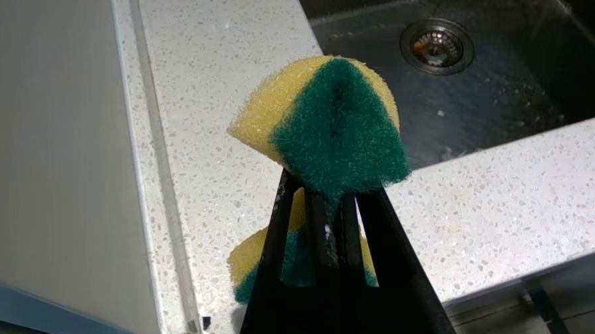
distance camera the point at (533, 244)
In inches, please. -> 12.1in
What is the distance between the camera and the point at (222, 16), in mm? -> 421mm
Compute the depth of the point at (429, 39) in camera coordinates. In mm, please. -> 691mm
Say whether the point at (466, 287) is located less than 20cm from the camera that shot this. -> no
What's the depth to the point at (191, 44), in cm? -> 40.4cm
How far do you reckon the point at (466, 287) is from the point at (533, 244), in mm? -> 60mm
